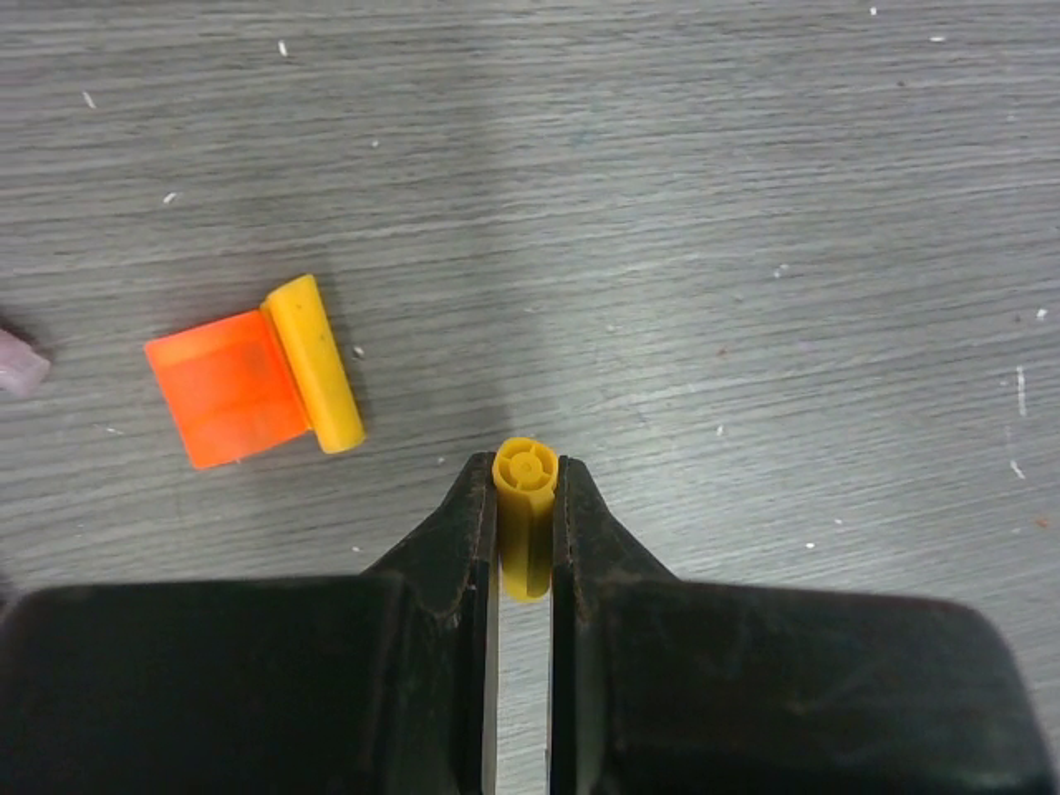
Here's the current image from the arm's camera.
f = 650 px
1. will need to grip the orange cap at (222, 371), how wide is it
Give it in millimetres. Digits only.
27
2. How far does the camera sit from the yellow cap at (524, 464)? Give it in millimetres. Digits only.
127
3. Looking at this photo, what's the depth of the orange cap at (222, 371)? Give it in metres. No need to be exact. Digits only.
0.14
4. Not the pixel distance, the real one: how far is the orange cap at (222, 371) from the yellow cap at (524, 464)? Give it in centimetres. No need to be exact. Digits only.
7
